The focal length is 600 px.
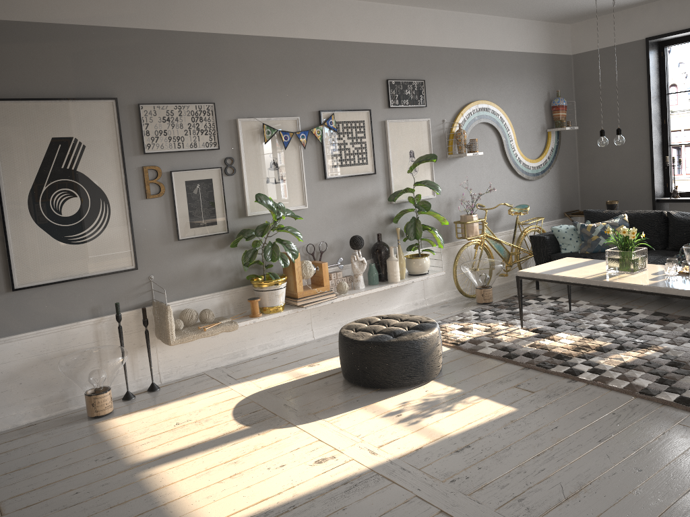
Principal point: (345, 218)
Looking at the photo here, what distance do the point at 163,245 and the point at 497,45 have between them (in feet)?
14.2

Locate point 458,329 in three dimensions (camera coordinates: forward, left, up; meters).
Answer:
(5.11, -0.97, -0.96)

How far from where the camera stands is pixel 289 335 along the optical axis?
5.13m

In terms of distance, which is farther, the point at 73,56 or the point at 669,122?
the point at 669,122

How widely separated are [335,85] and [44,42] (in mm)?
2371

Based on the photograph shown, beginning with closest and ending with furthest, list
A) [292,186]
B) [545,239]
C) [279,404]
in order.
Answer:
[279,404], [292,186], [545,239]

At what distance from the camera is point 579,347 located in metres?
4.38

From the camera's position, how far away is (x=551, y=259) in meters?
6.23

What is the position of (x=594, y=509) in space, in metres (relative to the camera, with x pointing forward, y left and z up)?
(2.48, -1.04, -1.21)

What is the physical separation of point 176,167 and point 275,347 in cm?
172

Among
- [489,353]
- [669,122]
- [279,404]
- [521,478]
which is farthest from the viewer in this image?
[669,122]

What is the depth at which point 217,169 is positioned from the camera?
4684 mm

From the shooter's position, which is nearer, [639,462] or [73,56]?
[639,462]

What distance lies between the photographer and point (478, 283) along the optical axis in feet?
19.3

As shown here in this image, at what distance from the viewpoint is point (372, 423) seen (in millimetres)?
3476

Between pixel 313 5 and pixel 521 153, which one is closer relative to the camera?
pixel 313 5

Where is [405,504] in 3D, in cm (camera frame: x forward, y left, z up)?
(263, -27, -127)

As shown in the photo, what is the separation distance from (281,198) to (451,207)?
81.7 inches

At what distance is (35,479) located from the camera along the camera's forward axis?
3.15 metres

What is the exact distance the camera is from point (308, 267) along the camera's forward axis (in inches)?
193

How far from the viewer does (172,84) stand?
4.48 metres

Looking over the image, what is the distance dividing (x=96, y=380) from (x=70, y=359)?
0.71 feet

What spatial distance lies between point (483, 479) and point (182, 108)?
10.7 ft
